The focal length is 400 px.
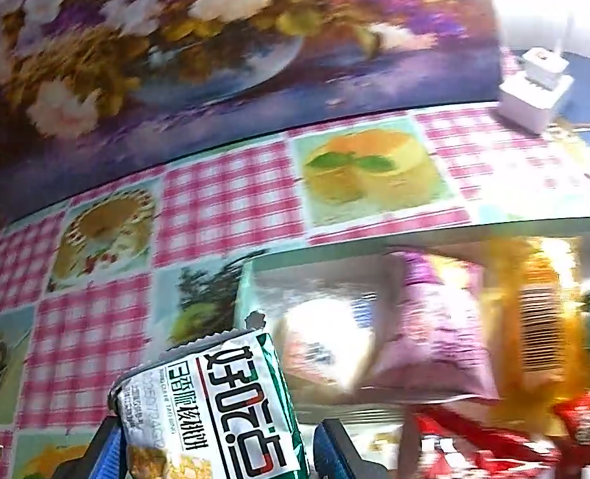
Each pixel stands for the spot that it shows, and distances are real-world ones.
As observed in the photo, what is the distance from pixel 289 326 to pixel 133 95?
288mm

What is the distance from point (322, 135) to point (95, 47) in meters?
0.232

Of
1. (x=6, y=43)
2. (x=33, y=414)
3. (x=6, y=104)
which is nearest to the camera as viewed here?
(x=33, y=414)

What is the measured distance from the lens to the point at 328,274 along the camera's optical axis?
24.7 centimetres

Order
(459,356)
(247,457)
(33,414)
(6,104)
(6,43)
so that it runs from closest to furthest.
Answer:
(247,457), (459,356), (33,414), (6,43), (6,104)

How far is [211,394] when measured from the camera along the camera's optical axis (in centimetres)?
10.5

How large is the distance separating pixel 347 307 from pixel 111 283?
0.203m

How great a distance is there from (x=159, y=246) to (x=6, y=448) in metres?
0.214

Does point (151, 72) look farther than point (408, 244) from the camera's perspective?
Yes

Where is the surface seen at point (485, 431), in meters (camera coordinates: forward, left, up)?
(0.147, -0.089, -0.078)

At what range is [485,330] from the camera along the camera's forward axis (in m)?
0.218

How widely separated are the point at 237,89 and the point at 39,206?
272mm

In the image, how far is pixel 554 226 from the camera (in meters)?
0.224

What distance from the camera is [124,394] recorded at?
0.102 meters

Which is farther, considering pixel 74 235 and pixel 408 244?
pixel 74 235

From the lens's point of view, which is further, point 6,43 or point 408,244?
point 6,43

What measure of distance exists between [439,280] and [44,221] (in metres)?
0.410

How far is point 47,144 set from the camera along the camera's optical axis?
366mm

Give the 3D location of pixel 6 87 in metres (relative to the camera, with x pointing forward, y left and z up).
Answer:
(0.321, 0.288, 0.182)

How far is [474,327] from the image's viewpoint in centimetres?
18.2

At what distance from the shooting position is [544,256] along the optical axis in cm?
19.4

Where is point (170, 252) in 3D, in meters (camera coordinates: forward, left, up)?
(0.310, 0.100, -0.009)

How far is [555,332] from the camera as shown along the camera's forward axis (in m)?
0.167
